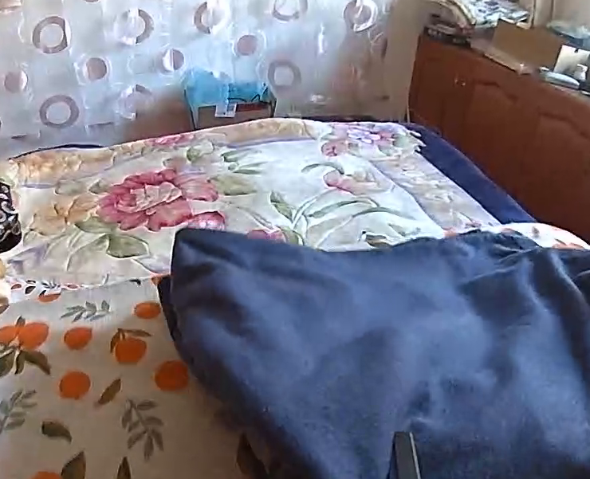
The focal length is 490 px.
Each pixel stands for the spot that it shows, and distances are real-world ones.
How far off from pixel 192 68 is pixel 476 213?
1299mm

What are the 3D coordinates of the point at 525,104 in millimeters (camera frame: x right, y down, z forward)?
(782, -505, 1559)

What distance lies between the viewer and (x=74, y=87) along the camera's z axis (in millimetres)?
1688

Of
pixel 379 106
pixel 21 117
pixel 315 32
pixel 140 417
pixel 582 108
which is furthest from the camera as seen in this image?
pixel 379 106

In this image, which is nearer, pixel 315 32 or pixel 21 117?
pixel 21 117

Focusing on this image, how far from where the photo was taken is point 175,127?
1.924 metres

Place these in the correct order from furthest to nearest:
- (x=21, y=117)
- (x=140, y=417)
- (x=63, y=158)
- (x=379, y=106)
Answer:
(x=379, y=106)
(x=21, y=117)
(x=63, y=158)
(x=140, y=417)

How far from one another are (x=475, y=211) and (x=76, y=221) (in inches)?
33.16

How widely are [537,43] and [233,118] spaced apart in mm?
1123

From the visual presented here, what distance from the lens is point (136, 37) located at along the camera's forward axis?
5.544ft

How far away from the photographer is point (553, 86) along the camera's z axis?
4.756 ft

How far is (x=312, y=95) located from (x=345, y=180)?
0.999 m

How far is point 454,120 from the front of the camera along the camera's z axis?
1940 mm

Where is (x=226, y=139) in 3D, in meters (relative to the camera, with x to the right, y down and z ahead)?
(-0.180, -0.264, 1.265)

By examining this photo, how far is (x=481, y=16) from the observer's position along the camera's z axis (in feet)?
5.584

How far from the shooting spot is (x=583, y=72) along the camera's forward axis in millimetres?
1513

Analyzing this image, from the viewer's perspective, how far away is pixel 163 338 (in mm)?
290

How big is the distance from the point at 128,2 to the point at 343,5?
2.708ft

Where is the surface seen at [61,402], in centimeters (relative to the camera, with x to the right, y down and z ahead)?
(-13.2, 8.3, 24.1)

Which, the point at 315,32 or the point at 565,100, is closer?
the point at 565,100

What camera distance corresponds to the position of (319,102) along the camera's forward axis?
2.027 meters

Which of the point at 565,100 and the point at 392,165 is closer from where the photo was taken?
the point at 392,165

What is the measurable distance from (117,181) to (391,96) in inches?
56.63
